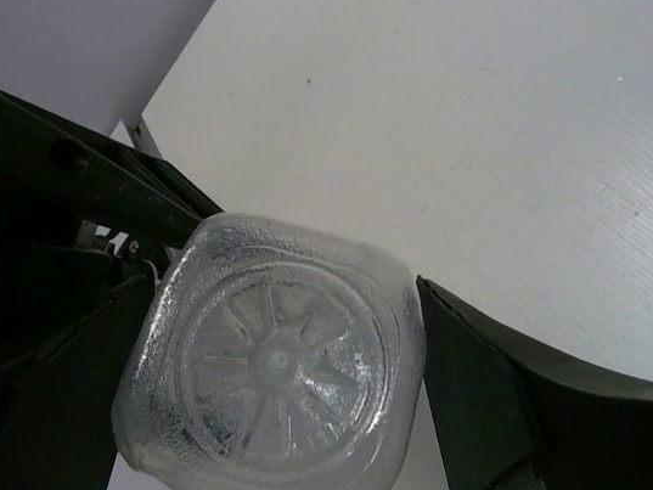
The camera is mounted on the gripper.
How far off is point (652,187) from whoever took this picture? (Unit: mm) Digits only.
288
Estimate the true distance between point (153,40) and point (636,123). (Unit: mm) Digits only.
614
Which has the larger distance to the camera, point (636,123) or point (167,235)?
point (636,123)
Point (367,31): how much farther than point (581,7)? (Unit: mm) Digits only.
113
